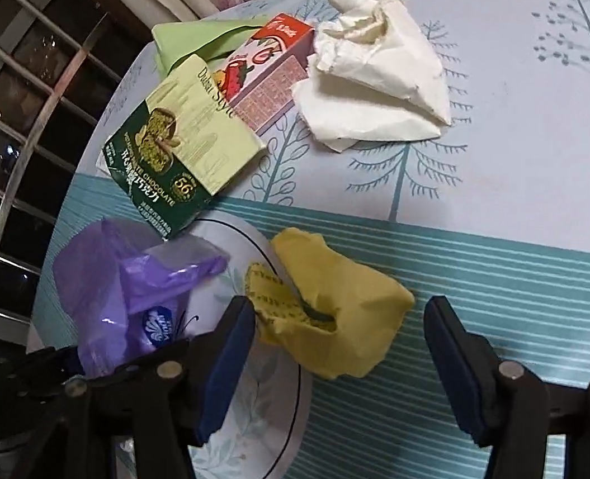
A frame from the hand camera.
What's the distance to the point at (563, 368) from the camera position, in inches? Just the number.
3.8

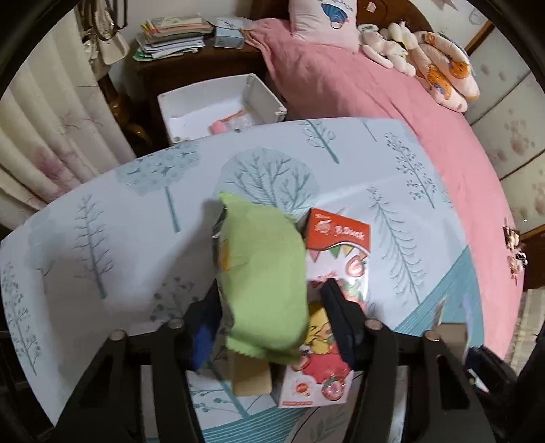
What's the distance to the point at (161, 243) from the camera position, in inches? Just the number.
5.6

